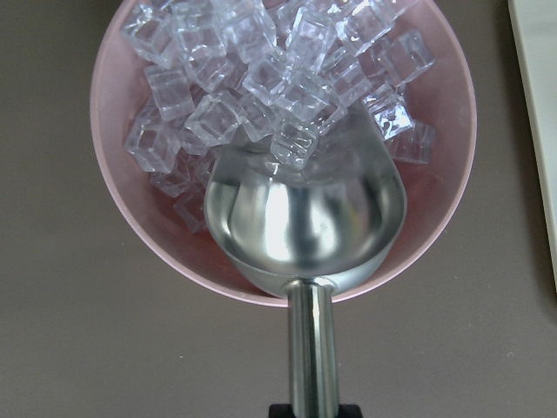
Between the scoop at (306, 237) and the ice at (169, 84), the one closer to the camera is the scoop.
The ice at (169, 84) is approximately 2 cm in width.
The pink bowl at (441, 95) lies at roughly 24 cm from the camera.
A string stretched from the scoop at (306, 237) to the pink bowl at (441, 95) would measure 15 cm.
